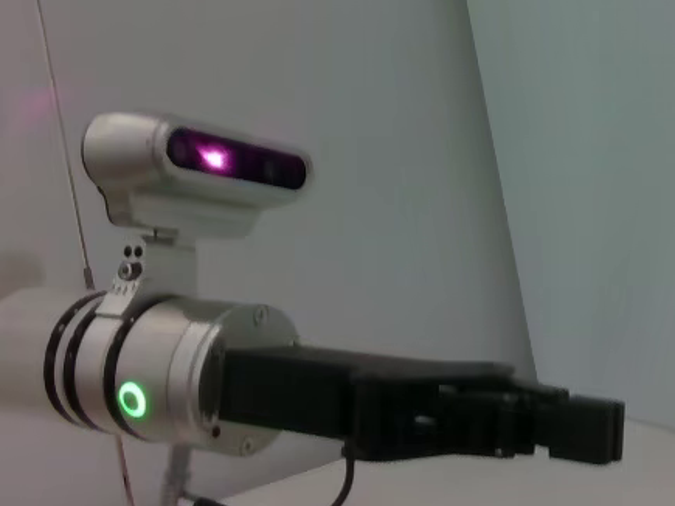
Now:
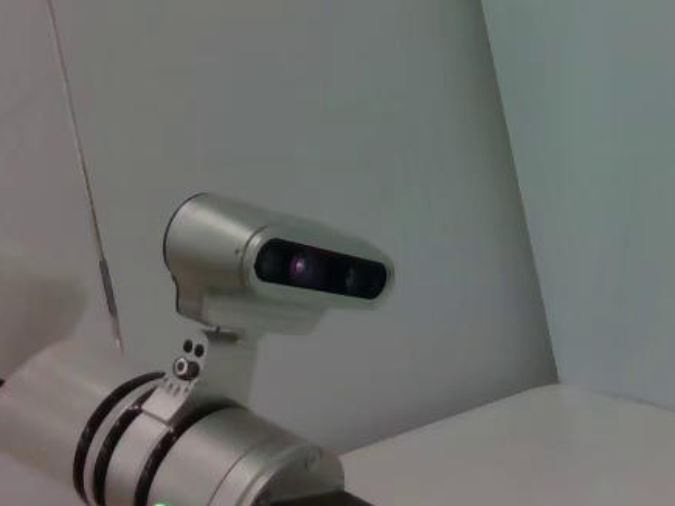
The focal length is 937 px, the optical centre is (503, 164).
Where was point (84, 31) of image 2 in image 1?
[73, 37]
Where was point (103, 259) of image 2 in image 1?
[87, 267]
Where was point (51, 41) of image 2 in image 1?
[41, 46]
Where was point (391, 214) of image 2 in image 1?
[376, 226]
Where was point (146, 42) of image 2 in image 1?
[135, 49]
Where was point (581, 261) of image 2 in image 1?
[563, 276]
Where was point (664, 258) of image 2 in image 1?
[646, 274]
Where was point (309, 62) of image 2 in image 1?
[298, 73]
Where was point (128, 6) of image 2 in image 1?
[118, 14]
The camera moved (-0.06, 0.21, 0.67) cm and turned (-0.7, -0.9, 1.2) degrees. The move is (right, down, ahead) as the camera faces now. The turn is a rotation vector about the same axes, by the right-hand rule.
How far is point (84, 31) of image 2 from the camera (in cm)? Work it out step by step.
Match in image 1: (73, 37)
Lens distortion: small
Without the rotation = (73, 37) rotated by (0.7, 0.9, -1.2) degrees = (87, 35)
Parallax in y = 35 - 31 = 4 px, too small to triangulate
Depth by eye ≈ 74.1 cm
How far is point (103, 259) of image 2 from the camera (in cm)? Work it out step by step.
Match in image 1: (87, 267)
Lens distortion: small
Without the rotation = (87, 267) rotated by (0.7, 0.9, -1.2) degrees = (107, 263)
Parallax in x = 107 - 103 = 4 px, too small to triangulate
Depth by eye ≈ 74.3 cm
